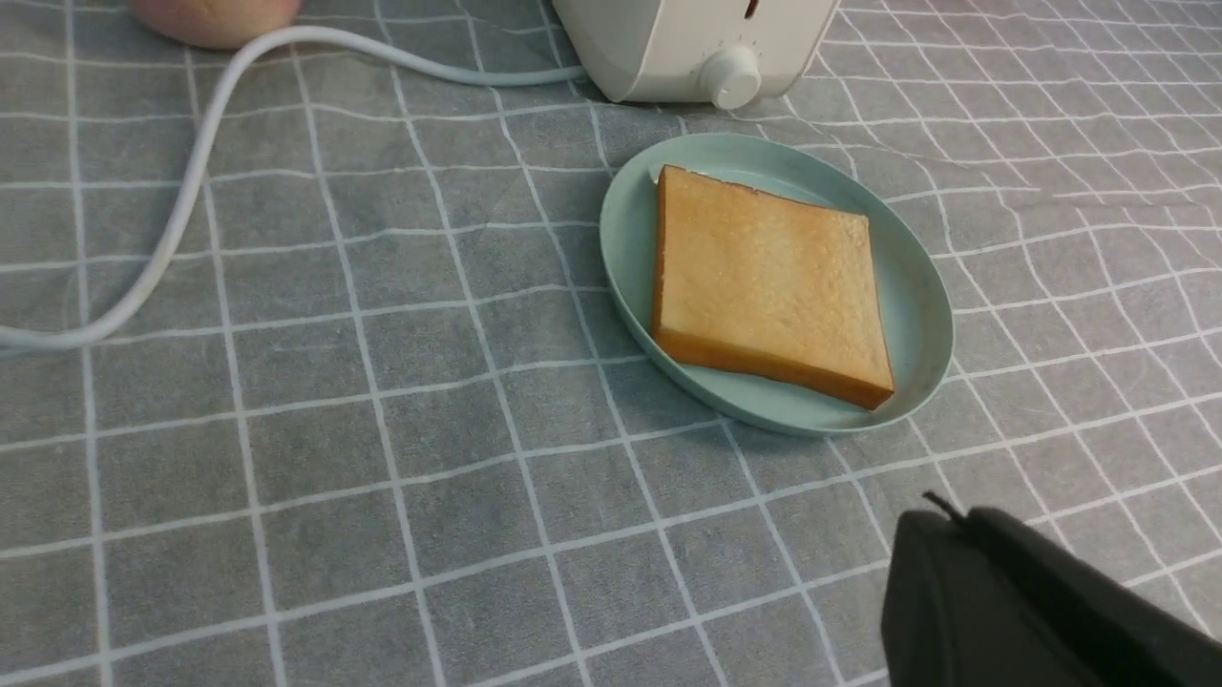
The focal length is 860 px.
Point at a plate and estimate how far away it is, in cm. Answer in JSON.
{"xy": [778, 406], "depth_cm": 38.3}
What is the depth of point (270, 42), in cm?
40.1
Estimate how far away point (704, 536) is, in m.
0.341
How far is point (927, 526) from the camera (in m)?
0.108
